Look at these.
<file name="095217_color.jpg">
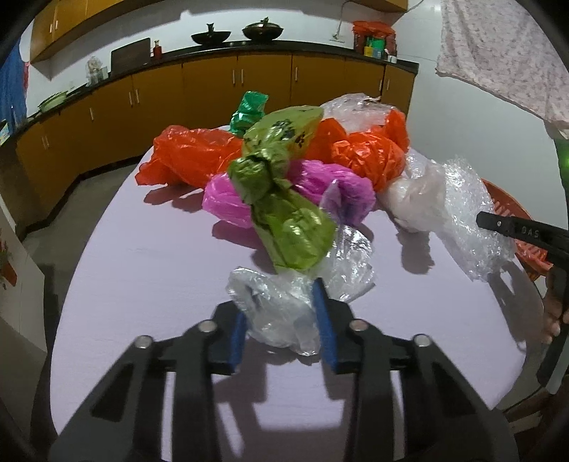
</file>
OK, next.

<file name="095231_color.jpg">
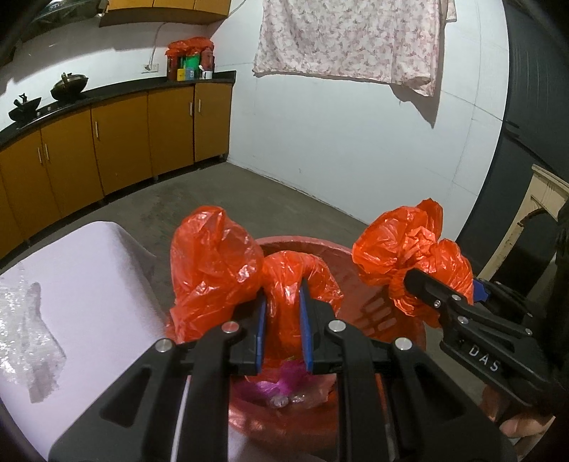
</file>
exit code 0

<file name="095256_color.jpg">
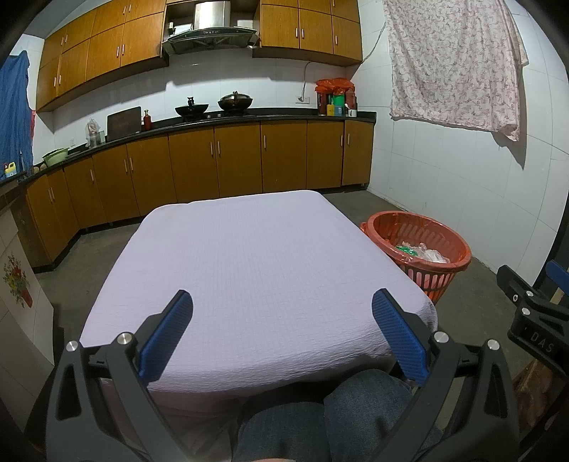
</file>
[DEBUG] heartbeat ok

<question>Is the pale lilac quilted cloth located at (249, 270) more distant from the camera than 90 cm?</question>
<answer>no</answer>
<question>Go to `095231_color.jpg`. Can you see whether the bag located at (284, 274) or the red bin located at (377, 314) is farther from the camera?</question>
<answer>the red bin</answer>
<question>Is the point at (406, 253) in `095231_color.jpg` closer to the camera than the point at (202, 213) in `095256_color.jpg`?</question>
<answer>yes</answer>
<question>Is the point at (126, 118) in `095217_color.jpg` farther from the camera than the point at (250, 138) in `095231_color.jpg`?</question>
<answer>no</answer>
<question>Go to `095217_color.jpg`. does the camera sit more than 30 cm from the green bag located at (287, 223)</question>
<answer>no</answer>
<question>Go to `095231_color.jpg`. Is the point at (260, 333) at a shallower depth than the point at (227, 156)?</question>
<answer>yes</answer>
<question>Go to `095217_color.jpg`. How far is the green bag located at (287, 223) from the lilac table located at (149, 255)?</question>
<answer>~13.6 cm</answer>
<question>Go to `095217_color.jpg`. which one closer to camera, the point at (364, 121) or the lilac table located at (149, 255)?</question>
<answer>the lilac table located at (149, 255)</answer>
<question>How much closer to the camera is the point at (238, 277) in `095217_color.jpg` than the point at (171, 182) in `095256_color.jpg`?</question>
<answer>149.4 cm</answer>
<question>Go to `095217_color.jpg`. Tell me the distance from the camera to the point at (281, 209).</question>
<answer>~12.8 cm</answer>
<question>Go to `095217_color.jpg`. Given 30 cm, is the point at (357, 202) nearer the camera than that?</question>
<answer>yes</answer>
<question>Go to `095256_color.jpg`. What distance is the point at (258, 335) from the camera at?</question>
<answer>~24.6 cm</answer>
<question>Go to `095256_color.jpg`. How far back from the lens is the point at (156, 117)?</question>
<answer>~172.4 cm</answer>
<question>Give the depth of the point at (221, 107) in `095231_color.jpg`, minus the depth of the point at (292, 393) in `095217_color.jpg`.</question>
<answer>144.9 cm</answer>
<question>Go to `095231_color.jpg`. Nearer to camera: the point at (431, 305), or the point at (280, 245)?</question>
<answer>the point at (431, 305)</answer>
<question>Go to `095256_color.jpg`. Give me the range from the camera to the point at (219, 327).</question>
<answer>~25.4 cm</answer>
